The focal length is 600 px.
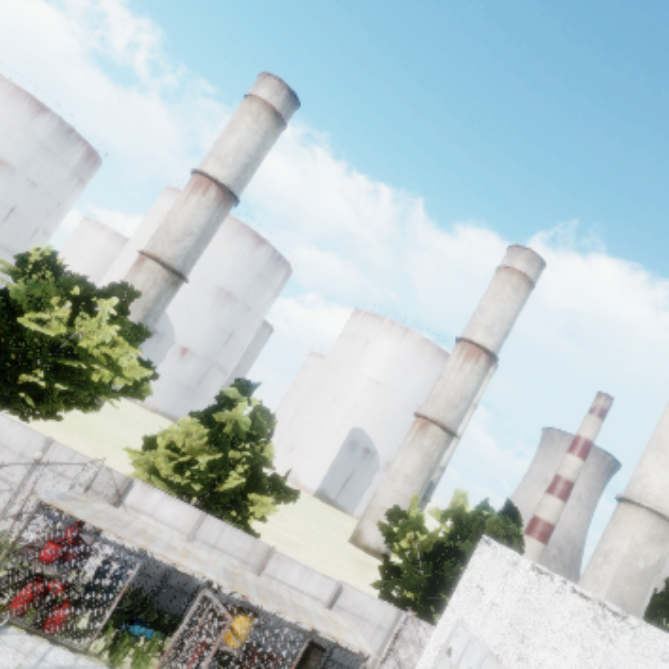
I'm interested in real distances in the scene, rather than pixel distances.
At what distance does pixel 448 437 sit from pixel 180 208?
1552 inches

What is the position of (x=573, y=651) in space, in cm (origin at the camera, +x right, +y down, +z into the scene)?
(563, 750, 1294)

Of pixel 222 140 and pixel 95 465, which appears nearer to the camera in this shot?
pixel 95 465

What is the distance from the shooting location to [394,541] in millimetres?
28684

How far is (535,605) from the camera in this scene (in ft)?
50.4

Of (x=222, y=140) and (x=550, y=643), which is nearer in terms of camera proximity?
(x=550, y=643)

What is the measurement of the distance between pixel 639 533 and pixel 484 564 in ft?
25.4

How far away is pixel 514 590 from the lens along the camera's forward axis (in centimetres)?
1675

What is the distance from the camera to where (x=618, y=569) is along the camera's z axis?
72.1ft

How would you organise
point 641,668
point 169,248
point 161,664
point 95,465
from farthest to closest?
point 169,248, point 95,465, point 161,664, point 641,668

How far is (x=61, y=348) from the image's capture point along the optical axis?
27012 mm

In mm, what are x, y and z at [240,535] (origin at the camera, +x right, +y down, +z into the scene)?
(-3416, 7758, 23291)

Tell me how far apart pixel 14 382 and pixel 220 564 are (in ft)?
38.0

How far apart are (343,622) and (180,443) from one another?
30.4ft

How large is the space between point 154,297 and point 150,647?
177 ft

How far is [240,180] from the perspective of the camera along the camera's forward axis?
73.1 meters

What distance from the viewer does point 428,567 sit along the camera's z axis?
2670cm

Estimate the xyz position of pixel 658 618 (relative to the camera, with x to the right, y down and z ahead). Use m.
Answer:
(15.72, 13.86, 26.10)

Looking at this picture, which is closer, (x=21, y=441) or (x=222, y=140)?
(x=21, y=441)

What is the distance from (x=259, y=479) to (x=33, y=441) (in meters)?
8.26

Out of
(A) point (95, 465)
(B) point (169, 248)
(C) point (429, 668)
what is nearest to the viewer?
(C) point (429, 668)

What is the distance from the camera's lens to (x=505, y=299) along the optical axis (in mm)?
73111

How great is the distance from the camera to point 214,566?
19.5 meters
